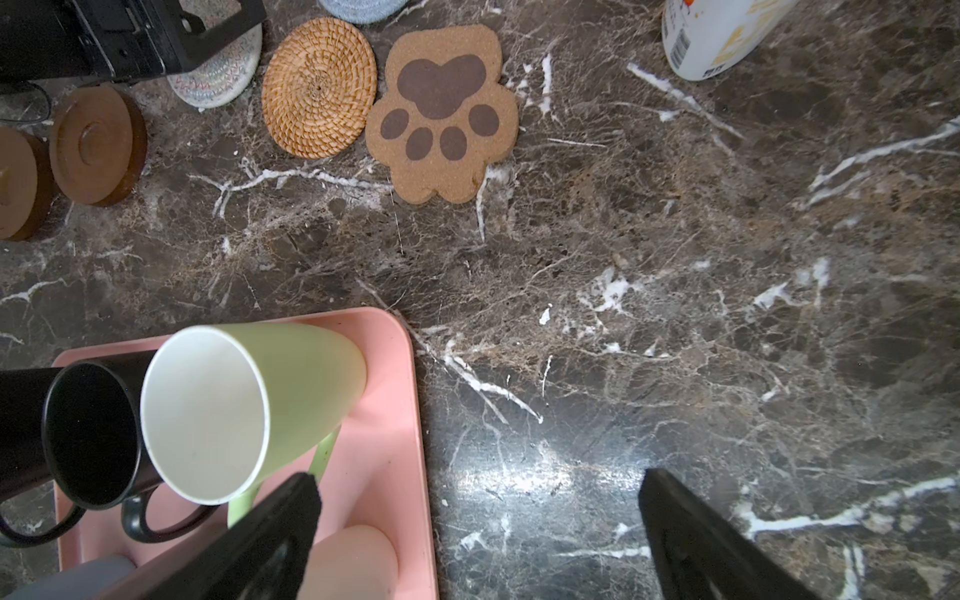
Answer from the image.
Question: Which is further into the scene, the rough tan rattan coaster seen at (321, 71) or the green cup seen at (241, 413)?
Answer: The rough tan rattan coaster

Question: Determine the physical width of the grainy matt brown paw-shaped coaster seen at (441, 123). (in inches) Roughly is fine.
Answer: 5 inches

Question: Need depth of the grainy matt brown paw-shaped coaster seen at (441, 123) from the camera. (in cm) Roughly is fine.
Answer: 25 centimeters

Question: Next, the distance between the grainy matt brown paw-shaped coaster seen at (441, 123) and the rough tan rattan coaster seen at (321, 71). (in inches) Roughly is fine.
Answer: 5 inches

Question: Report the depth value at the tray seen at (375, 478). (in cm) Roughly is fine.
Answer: 26 centimeters

